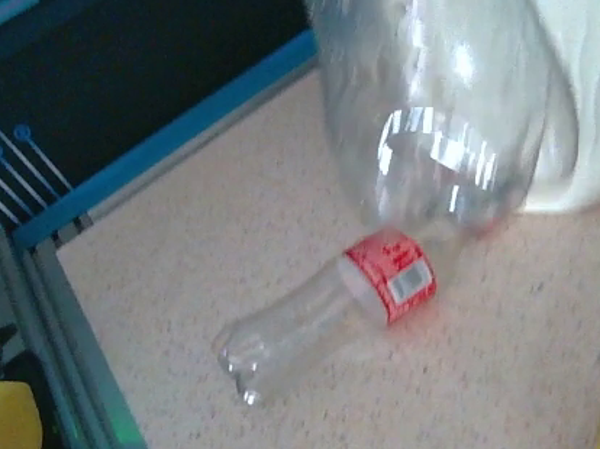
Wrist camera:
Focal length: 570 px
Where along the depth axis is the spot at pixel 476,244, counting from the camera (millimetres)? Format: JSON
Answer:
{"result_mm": 455}
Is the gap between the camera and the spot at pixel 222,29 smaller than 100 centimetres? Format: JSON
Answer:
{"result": true}
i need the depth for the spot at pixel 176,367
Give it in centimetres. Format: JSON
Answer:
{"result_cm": 47.4}
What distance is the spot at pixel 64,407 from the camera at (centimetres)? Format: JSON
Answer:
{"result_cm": 48.5}
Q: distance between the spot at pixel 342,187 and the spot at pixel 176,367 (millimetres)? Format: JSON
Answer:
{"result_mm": 222}
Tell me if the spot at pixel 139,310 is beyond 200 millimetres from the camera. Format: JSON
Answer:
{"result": true}
